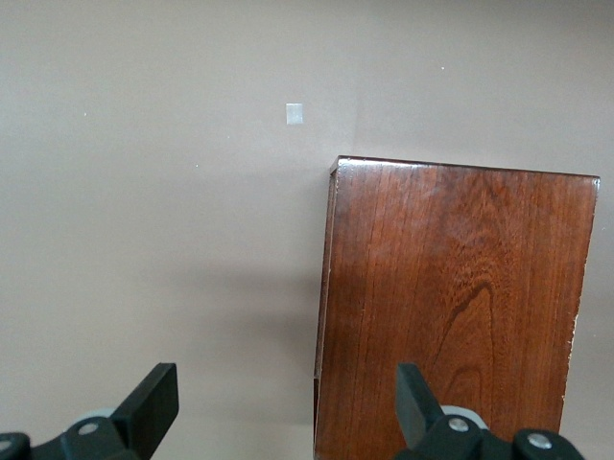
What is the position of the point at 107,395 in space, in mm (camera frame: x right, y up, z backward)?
(-332, -265, -605)

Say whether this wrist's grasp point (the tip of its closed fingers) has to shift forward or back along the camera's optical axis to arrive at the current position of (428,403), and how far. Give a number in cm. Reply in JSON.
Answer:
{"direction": "back", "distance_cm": 4.7}

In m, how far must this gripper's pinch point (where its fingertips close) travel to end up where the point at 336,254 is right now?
0.210

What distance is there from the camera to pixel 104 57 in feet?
1.783

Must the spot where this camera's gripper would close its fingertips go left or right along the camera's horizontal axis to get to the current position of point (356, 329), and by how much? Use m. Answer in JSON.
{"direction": "right", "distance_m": 0.057}

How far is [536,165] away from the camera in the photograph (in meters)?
0.563

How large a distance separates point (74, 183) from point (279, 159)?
31.7 centimetres

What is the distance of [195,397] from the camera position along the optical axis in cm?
60.5

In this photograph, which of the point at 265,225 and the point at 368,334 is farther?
the point at 265,225

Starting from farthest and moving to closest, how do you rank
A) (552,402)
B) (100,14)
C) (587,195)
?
1. (100,14)
2. (552,402)
3. (587,195)

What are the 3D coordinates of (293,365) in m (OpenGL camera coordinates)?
(-0.027, -0.212, -0.599)

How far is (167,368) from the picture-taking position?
14.3 cm

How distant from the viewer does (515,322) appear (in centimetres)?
37.5

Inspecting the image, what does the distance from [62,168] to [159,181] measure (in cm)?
15.0

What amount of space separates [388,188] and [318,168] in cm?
22.1

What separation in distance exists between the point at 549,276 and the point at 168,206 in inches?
19.93

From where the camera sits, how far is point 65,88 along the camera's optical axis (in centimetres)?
54.9

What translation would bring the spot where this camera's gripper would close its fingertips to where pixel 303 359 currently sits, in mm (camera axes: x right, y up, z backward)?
(0, -140, -433)

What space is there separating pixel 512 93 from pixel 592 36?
0.136 metres

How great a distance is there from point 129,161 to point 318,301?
1.183 feet

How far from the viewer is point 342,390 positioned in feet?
1.255

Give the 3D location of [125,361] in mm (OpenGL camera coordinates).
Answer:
(-299, -207, -598)

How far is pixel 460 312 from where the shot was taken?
1.225ft

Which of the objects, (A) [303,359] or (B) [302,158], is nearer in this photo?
(B) [302,158]

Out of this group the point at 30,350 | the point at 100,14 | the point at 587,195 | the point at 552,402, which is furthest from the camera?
the point at 30,350

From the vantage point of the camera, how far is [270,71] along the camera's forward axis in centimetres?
54.7

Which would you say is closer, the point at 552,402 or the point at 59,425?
the point at 552,402
